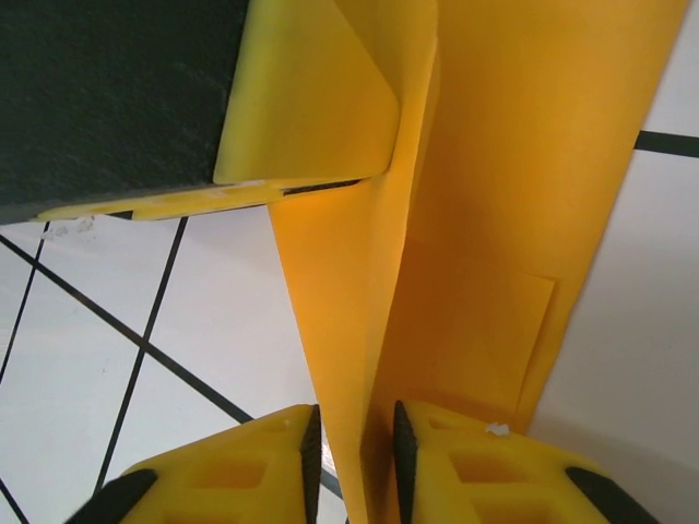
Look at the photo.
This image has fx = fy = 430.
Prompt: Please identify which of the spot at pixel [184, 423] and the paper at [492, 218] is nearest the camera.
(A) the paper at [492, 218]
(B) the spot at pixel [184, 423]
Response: (A) the paper at [492, 218]

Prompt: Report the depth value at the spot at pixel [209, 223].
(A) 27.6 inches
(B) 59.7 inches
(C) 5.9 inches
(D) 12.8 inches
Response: (C) 5.9 inches

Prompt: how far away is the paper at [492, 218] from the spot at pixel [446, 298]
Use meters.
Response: 0.021 meters

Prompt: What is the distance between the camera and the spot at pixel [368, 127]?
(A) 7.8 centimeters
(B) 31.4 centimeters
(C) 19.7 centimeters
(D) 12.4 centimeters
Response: (A) 7.8 centimeters

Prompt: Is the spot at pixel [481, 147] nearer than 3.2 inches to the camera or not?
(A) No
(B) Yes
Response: (A) No

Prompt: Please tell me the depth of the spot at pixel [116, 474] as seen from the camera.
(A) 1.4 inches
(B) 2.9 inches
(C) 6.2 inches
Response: (C) 6.2 inches

